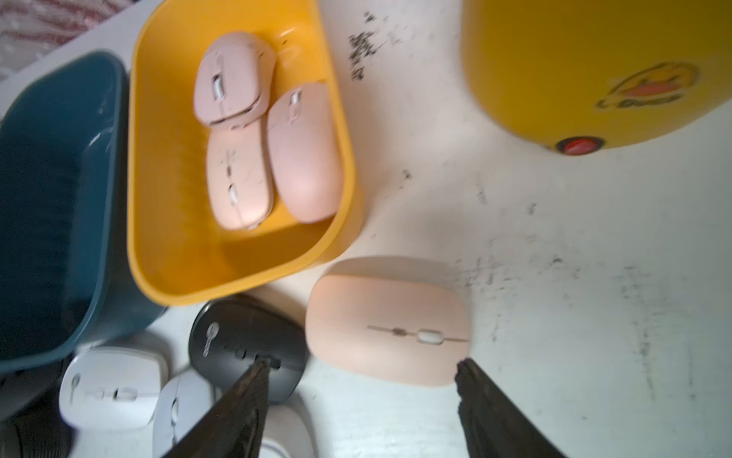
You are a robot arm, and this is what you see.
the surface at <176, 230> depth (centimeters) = 20.1
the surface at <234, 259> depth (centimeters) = 22.2
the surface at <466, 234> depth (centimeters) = 18.0
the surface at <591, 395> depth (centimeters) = 14.5
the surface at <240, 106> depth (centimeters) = 20.1
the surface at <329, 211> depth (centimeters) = 18.8
